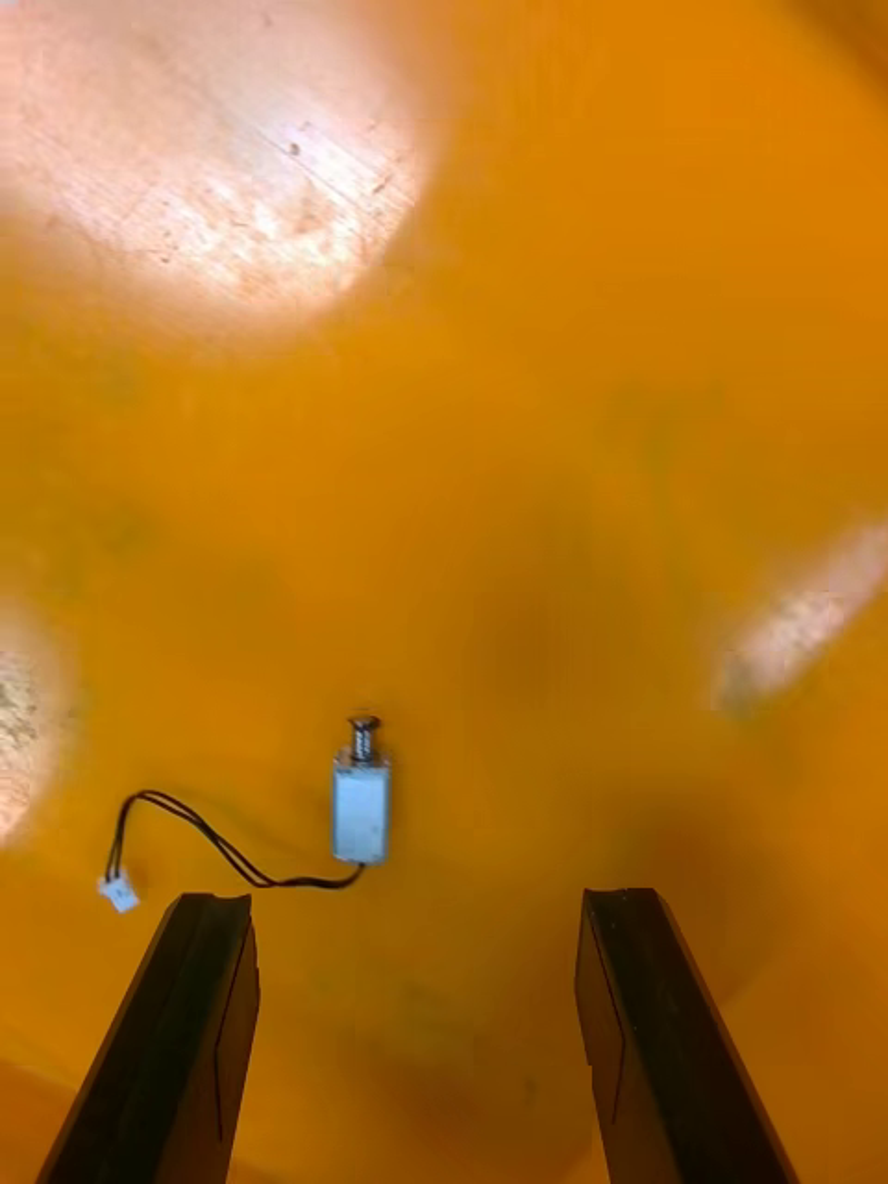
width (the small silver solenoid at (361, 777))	0.011m
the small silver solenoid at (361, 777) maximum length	0.028m
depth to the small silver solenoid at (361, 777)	0.138m
